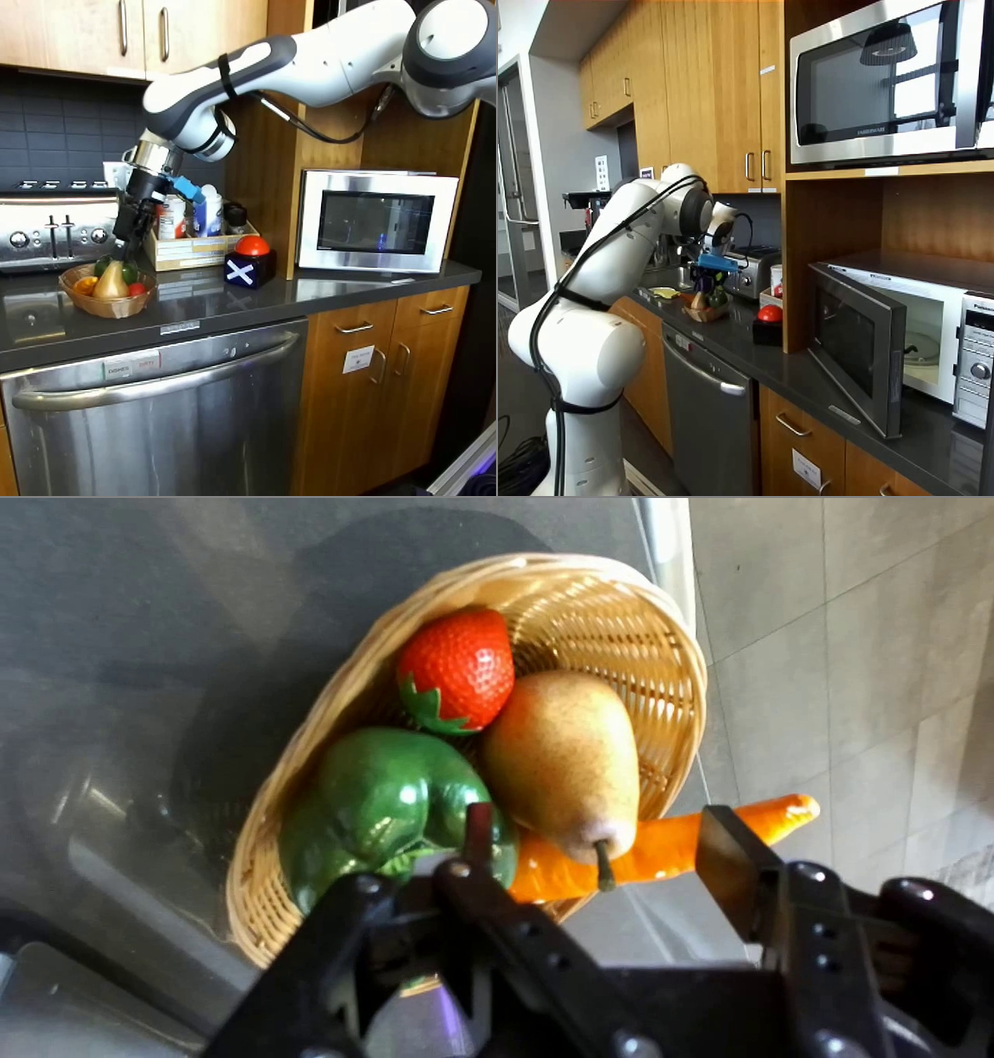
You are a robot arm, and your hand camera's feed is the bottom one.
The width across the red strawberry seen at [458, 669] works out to 0.041m.
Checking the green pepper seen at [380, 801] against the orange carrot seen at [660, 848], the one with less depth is the green pepper.
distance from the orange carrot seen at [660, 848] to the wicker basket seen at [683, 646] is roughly 0.074m
